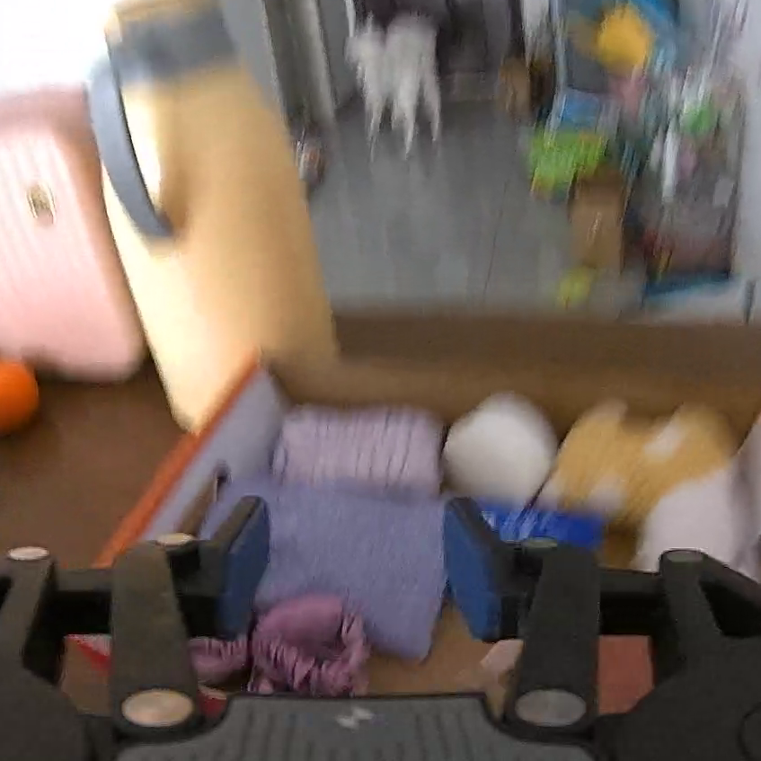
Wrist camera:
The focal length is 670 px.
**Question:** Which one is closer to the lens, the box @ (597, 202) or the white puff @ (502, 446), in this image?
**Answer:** The nearer to the camera, of the box @ (597, 202) and the white puff @ (502, 446), is the white puff.

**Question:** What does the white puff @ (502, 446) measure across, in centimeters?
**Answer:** Width-wise, the white puff @ (502, 446) comes in at 6.2 centimetres.

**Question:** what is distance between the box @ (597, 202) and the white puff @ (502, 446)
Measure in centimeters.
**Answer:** A straight line from the box @ (597, 202) to the white puff @ (502, 446) would be 175.2 centimetres long.

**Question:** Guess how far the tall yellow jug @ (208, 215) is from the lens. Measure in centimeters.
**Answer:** The tall yellow jug @ (208, 215) sits 39.3 centimetres from the camera.

